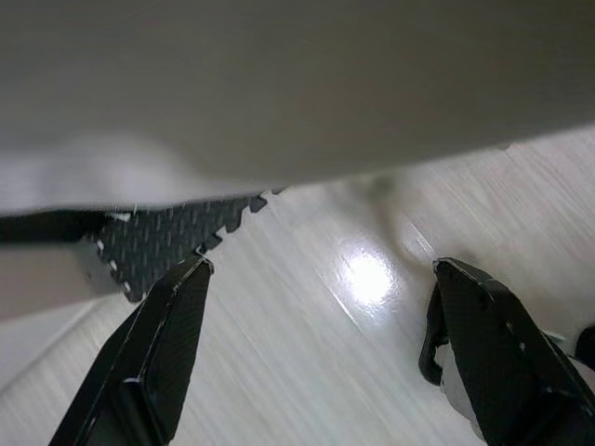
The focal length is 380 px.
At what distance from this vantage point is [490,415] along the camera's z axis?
81 millimetres

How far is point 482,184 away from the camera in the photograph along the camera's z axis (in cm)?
64.6

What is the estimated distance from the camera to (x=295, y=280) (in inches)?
28.02

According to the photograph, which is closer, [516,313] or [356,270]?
[516,313]

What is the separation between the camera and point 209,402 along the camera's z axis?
28.98 inches

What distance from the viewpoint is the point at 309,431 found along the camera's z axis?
697 millimetres

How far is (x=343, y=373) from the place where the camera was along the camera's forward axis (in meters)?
0.69

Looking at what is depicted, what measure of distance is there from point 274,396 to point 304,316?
16.2 centimetres

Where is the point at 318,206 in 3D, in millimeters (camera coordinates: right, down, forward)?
(32, -29, 707)

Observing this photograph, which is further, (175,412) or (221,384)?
(221,384)

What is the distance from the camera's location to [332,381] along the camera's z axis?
2.270 feet

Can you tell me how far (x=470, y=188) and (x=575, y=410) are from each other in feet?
2.10

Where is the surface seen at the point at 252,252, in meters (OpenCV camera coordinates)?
(-0.093, 0.058, 0.730)

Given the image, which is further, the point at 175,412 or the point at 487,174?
the point at 487,174

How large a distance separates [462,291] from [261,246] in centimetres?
64.1

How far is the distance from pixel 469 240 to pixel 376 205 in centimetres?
16.6

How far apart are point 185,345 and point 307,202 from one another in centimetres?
62.9

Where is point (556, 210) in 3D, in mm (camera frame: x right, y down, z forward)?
(420, -20, 620)

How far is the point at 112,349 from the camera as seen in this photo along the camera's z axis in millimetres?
72

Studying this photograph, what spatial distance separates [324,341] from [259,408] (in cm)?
18.2

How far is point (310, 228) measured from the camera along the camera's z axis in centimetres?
70.8
